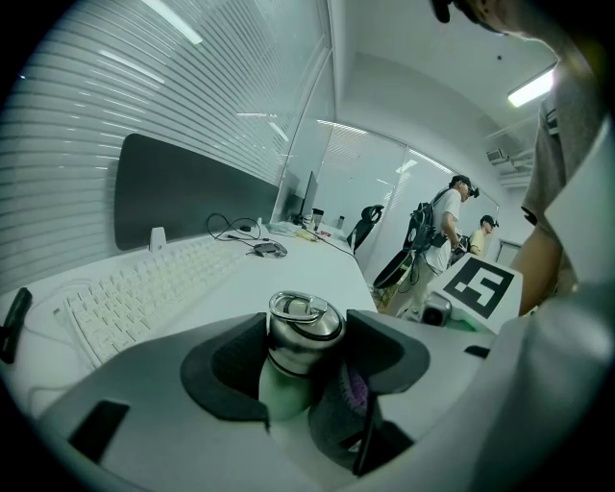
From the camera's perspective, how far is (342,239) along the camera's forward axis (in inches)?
51.79

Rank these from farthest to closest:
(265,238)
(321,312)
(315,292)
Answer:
(265,238) > (315,292) > (321,312)

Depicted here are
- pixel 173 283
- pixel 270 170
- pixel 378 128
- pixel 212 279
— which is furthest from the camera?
pixel 378 128

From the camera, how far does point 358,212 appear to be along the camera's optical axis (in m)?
2.118

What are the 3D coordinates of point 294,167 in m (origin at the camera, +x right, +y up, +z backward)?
(-0.099, 0.619, -1.081)

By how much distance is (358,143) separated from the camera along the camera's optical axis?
1.902 metres

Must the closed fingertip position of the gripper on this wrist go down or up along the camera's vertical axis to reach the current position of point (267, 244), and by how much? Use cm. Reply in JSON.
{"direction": "up", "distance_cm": 5.4}

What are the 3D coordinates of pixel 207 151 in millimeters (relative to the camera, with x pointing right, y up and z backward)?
(-314, 294, -356)

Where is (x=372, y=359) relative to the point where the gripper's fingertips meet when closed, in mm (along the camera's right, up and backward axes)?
(26, -6, 51)

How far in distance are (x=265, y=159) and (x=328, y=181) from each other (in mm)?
1599

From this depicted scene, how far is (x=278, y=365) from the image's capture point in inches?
3.01

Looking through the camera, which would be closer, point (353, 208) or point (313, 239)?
point (313, 239)

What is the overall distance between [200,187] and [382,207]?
1237 mm

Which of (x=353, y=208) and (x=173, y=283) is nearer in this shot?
(x=173, y=283)

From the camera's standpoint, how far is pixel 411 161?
182.9cm

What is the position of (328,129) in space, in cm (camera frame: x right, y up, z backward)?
(29.0, 157.4, -165.7)

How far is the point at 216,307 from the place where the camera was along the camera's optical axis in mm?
207

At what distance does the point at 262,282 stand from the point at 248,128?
1.943ft

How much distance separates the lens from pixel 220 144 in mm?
391

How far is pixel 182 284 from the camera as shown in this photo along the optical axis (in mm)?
199

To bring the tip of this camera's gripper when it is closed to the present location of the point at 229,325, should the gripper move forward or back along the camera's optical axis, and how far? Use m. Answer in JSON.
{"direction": "back", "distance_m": 0.047}

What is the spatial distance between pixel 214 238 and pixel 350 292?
0.473 metres

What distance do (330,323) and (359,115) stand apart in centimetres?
280.5

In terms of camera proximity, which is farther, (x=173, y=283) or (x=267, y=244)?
(x=267, y=244)

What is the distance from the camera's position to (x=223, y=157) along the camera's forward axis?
0.429 m

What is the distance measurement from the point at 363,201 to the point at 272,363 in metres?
2.310

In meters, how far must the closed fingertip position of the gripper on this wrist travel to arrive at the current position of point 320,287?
0.284
